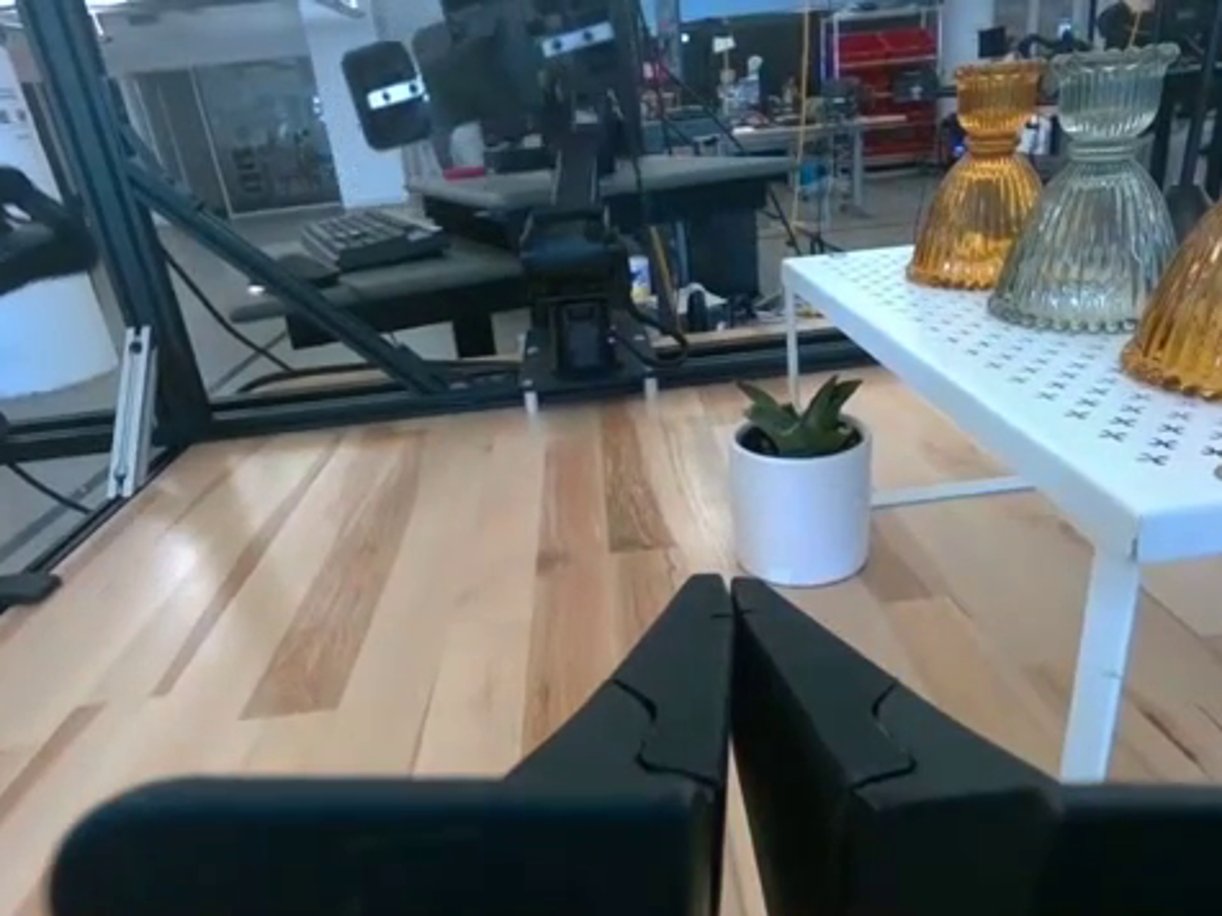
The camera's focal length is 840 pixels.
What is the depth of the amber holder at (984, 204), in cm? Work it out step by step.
Physical size ≈ 9.4 cm
Edges: (961, 285), (1014, 63)
Size in the image = sqrt((1014 - 961)^2 + (285 - 63)^2) = 228 px
Depth = focal length * physical size / size in the image = 840 * 9.4 / 228 = 34.6 cm
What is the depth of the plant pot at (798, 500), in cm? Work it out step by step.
Physical size ≈ 7.2 cm
Edges: (731, 501), (870, 501)
Size in the image = 870 - 731 = 139 px
Depth = focal length * physical size / size in the image = 840 * 7.2 / 139 = 43.5 cm
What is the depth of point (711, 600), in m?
0.095
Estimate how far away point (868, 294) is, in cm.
37.4
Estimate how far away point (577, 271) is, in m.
0.721
